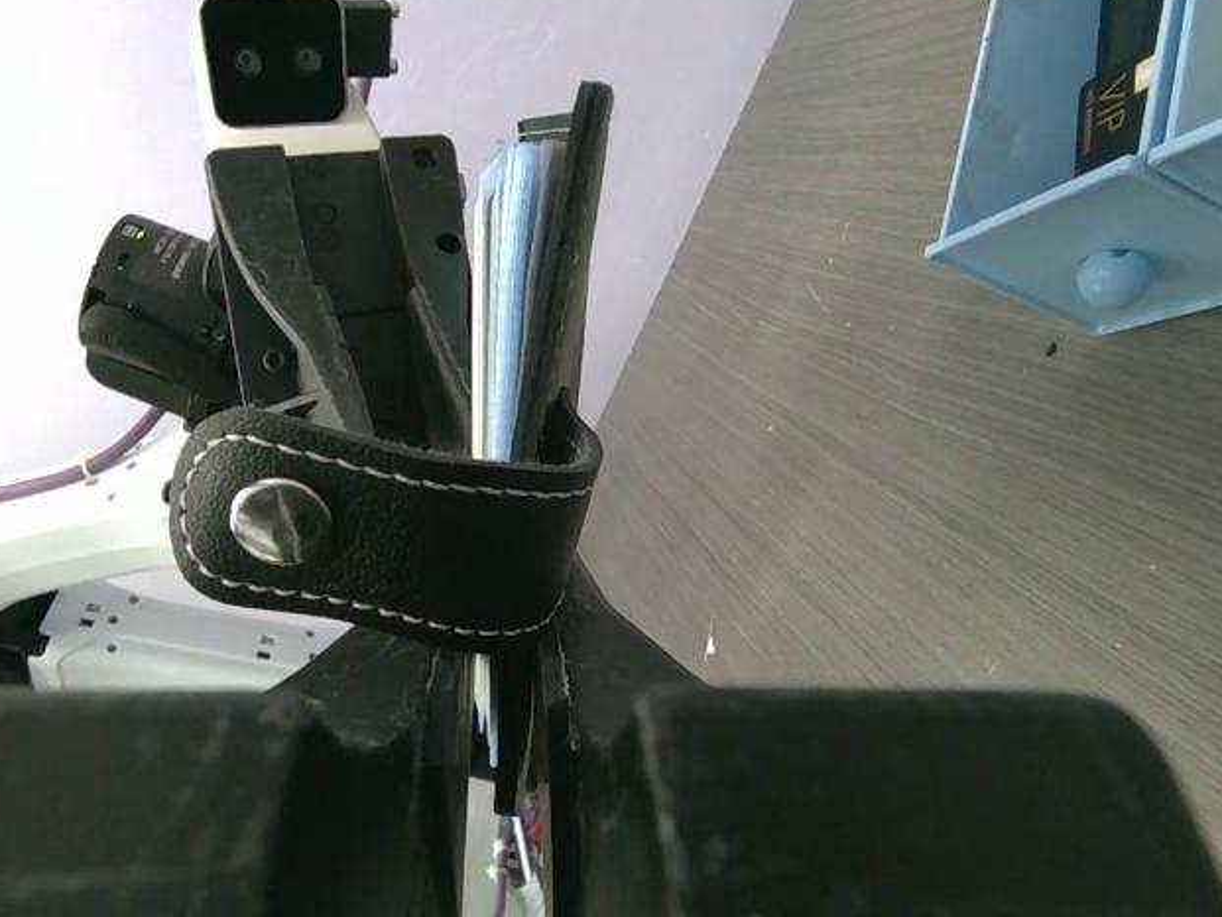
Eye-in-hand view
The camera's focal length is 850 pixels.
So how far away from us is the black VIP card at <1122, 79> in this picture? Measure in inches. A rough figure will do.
11 in.
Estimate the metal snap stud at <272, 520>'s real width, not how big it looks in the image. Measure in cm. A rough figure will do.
1 cm.
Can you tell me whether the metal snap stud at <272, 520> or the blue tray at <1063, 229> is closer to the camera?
The metal snap stud.
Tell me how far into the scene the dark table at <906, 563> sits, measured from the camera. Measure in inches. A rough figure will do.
14 in.
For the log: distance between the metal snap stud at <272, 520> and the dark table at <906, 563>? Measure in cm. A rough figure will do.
32 cm.
